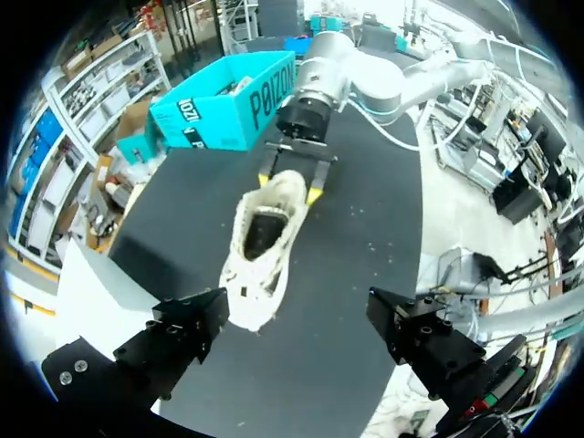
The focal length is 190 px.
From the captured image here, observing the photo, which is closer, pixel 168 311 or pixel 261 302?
pixel 168 311

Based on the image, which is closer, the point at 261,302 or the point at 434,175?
the point at 261,302

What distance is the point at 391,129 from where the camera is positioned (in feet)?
1.573

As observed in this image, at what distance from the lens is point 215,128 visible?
0.371 metres

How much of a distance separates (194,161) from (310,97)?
0.326 meters

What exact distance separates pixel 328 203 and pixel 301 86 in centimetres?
22.3

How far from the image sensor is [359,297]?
0.285 metres

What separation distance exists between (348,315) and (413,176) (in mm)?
351

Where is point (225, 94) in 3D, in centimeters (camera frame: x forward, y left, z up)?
(57.9, 27.3, 49.6)

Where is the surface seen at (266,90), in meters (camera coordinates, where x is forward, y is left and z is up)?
(0.401, 0.077, 0.338)

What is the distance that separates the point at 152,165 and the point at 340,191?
150.5cm

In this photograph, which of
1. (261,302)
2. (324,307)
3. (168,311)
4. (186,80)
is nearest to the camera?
(168,311)

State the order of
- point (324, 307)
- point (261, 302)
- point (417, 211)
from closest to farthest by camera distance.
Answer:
point (261, 302) → point (324, 307) → point (417, 211)

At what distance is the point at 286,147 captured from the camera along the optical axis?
0.323 meters

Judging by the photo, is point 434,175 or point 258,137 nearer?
point 258,137

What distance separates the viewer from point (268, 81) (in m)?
0.392

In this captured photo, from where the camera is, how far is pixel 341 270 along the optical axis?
1.002 feet

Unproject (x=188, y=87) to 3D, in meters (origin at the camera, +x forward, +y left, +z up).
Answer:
(0.420, 0.344, 0.433)

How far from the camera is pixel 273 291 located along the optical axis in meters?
0.247

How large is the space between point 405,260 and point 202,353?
0.343 metres

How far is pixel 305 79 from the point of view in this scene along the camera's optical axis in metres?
0.263

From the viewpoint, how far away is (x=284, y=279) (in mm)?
259

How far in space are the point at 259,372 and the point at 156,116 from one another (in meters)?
0.611
